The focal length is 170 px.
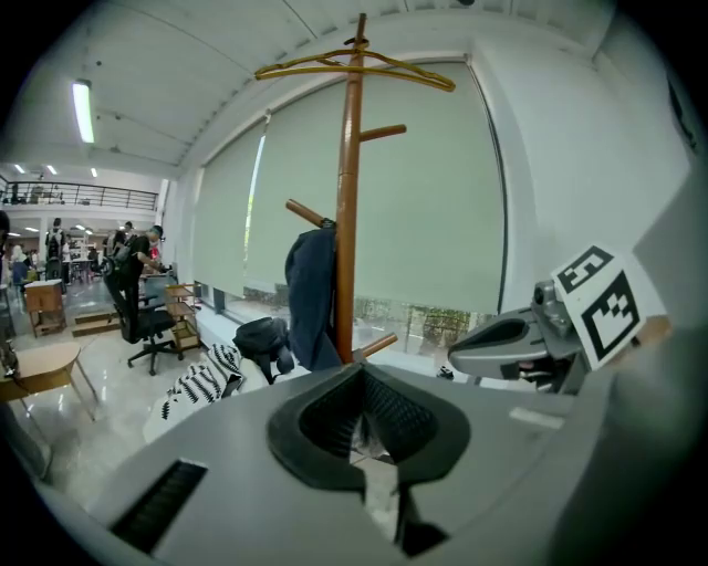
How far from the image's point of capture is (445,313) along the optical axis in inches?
34.91

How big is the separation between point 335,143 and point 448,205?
0.790 metres

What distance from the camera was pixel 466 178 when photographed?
625mm

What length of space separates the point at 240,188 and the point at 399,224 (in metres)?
1.535

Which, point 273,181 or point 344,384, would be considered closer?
point 344,384

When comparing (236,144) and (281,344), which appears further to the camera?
(236,144)

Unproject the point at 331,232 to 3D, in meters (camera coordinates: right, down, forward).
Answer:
(-0.035, -0.069, 0.233)

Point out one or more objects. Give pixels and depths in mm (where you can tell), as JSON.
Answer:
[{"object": "hanger", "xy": [355, 69]}, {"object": "pole", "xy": [350, 199], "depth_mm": 238}, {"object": "jacket", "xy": [310, 293], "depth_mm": 206}]

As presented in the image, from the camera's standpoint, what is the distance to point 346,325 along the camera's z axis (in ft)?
0.842

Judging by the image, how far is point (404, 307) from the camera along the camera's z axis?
1.009 m

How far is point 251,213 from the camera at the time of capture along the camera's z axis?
121.5cm

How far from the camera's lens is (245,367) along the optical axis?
86.2 cm

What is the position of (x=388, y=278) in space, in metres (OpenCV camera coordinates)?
(0.164, -0.014, 0.808)

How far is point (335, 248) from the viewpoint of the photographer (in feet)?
0.785

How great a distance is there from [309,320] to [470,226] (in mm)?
780

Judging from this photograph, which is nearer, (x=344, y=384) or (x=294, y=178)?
(x=344, y=384)

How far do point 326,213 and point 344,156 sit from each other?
742 millimetres

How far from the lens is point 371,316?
3.665ft
